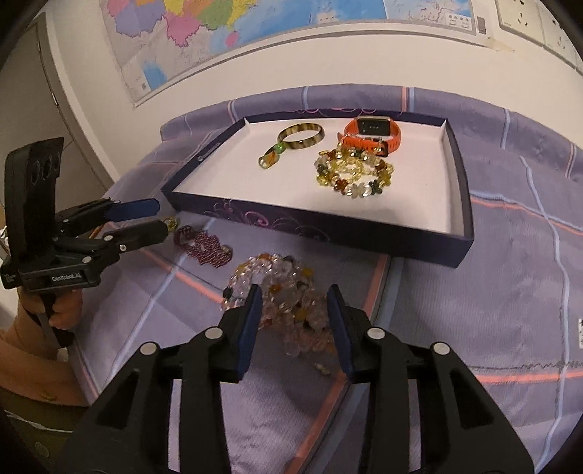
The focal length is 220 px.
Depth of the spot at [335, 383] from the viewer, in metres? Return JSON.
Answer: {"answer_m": 0.100}
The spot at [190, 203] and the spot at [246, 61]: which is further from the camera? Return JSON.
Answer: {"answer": "spot at [246, 61]"}
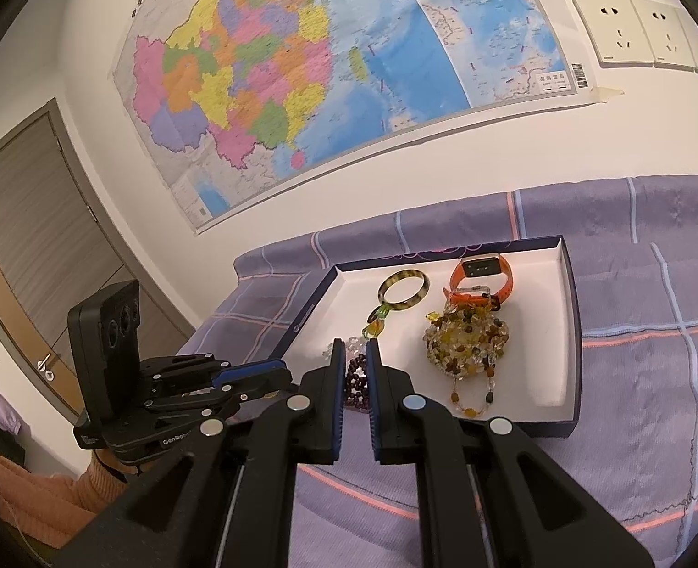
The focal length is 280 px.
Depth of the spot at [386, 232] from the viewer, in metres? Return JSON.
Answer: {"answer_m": 0.419}
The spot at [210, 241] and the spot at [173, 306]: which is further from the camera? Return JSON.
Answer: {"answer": "spot at [173, 306]"}
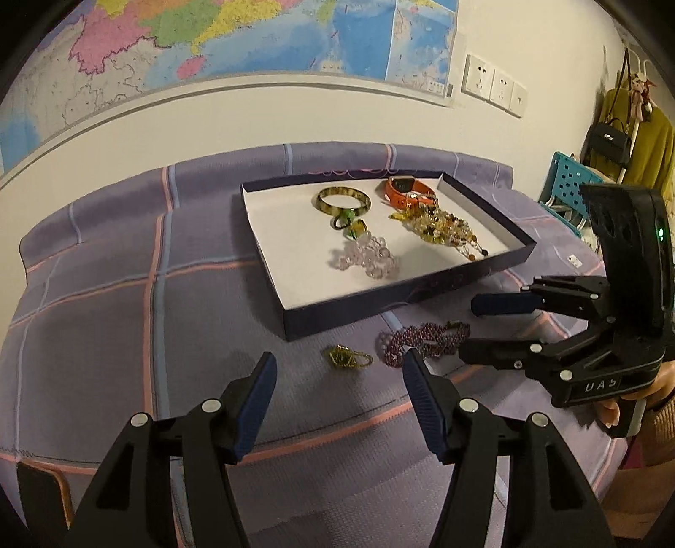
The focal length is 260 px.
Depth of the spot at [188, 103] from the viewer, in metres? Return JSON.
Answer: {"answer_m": 0.224}
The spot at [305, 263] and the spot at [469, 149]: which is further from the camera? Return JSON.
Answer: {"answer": "spot at [469, 149]"}
